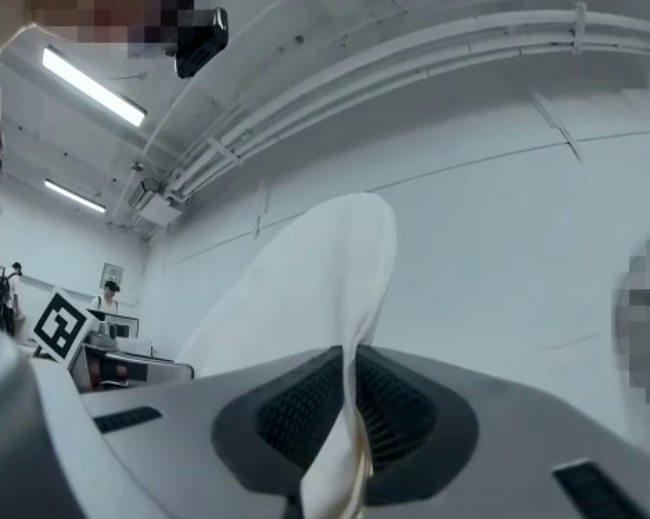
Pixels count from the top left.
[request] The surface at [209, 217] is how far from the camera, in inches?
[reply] About 106.3 in from the camera.
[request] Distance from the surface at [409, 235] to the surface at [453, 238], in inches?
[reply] Around 10.0 in, point to point.
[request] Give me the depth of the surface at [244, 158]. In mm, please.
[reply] That's 1856 mm.
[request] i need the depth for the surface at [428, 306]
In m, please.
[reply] Depth: 1.000 m.
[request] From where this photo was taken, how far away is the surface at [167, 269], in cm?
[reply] The surface at [167, 269] sits about 326.3 cm away.
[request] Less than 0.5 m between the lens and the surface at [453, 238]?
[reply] Nope
